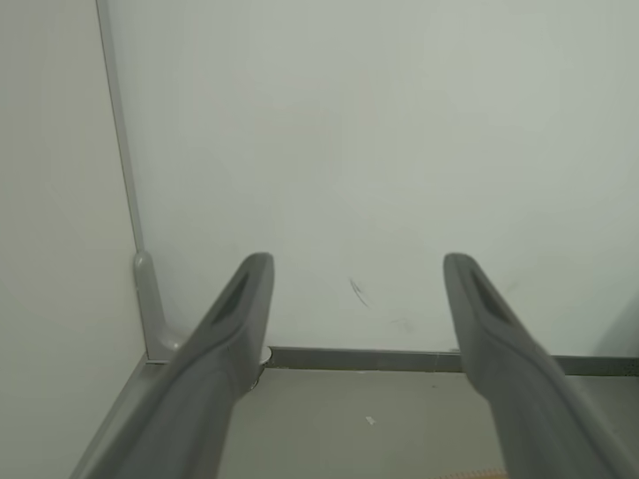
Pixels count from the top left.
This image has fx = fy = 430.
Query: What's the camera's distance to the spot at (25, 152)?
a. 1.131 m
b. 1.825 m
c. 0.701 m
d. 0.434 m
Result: d
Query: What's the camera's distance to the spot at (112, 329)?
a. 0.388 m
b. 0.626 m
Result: b
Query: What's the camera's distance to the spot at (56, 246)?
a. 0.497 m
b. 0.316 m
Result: a
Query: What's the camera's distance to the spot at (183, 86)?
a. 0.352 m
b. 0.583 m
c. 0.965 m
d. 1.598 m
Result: b
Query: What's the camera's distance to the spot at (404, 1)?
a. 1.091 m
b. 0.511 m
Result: b
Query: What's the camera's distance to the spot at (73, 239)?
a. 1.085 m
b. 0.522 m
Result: b
